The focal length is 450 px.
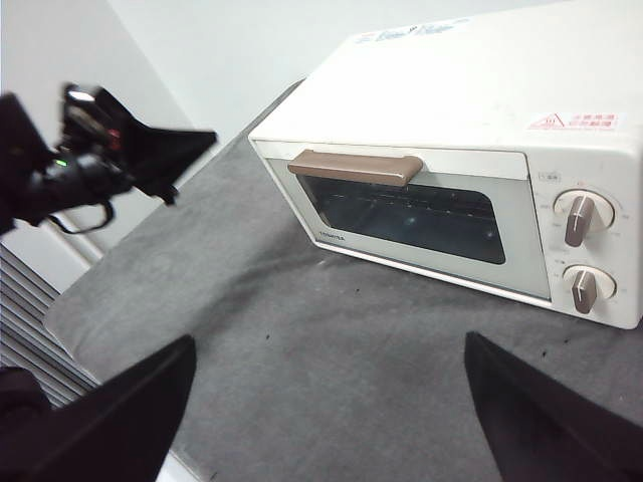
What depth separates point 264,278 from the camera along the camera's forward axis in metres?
0.63

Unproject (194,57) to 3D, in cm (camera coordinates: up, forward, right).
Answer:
(52.1, 130.2, -38.7)

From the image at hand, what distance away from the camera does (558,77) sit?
12.89 inches

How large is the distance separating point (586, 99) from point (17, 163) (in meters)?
0.47

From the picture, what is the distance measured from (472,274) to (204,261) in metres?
0.44

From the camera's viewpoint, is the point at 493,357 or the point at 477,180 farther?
the point at 477,180

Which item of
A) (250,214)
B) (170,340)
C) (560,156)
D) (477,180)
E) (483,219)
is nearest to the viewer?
(560,156)

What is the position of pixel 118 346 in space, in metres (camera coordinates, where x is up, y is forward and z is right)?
(-0.155, 0.655, -0.304)

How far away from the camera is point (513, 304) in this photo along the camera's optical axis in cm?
44.5

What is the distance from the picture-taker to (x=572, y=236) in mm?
297

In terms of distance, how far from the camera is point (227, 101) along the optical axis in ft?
4.50

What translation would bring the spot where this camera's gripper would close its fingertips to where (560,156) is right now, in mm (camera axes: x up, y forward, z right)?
(81, 158, 141)

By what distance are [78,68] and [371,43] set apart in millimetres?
1162

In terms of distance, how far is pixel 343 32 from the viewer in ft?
3.03

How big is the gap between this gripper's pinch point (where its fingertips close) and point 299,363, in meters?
0.40

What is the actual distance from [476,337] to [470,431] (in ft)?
1.00

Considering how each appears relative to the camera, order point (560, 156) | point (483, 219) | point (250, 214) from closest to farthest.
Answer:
point (560, 156) → point (483, 219) → point (250, 214)

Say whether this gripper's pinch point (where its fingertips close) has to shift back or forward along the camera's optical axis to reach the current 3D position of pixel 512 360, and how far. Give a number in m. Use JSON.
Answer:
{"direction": "back", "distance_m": 0.020}

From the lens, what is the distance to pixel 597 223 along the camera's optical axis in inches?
11.76

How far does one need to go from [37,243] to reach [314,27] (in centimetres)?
106.1

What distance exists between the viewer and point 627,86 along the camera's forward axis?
0.29 meters

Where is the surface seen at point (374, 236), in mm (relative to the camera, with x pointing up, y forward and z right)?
(3, 508, 50)

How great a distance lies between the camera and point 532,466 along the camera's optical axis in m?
0.09

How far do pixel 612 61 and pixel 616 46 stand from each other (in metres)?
0.02

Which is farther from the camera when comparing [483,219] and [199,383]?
[199,383]

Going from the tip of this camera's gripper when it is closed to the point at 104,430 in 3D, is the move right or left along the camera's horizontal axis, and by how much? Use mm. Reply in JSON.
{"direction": "left", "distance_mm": 41}

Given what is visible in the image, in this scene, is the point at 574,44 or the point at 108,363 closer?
the point at 574,44
